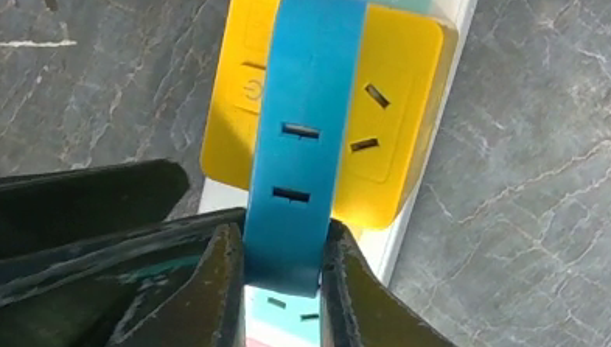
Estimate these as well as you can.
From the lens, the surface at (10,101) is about 325 mm away.
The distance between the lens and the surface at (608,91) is 242 mm.
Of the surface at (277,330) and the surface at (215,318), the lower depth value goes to the surface at (215,318).
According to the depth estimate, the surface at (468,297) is 271 mm from the camera.
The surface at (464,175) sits 263 mm from the camera.
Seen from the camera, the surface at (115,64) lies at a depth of 303 mm.
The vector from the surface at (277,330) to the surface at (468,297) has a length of 78 mm.
